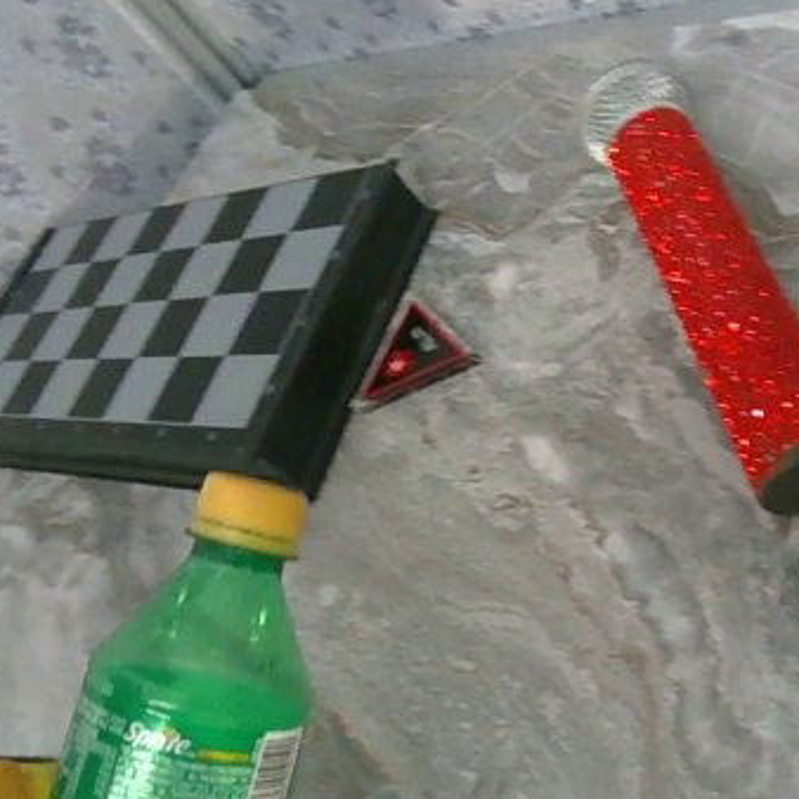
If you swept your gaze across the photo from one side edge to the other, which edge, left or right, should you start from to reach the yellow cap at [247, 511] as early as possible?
left

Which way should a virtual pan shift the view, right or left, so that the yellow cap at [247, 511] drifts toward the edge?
right

